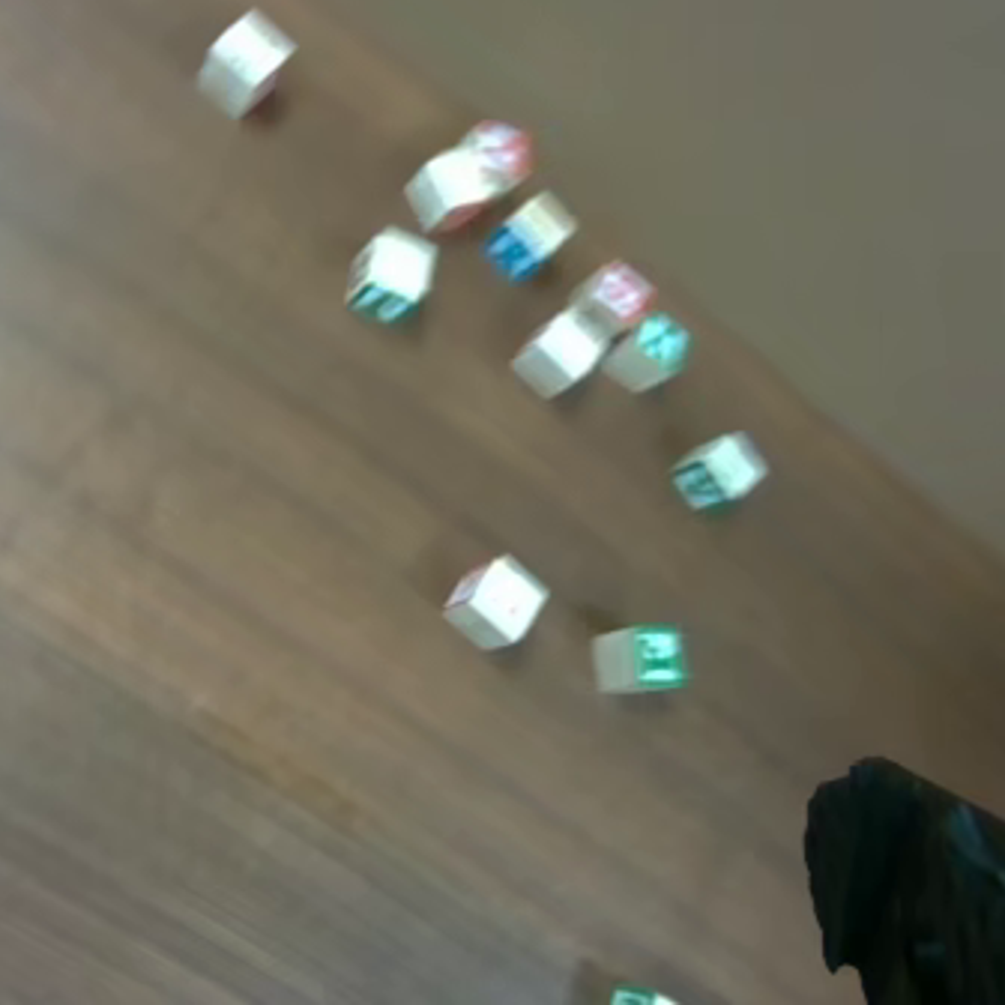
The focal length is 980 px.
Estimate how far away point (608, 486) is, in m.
0.55
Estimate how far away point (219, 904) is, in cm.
39.2
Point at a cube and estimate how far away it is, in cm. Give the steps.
Location: (501, 596)
Edges: (465, 636), (529, 572)
Apparent size = √((529 - 465)² + (636 - 572)²) = 91 px
Actual size ≈ 4.3 cm
Distance = focal length · actual size / apparent size = 980 · 4.3 / 91 = 46.3 cm
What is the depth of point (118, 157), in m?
0.48
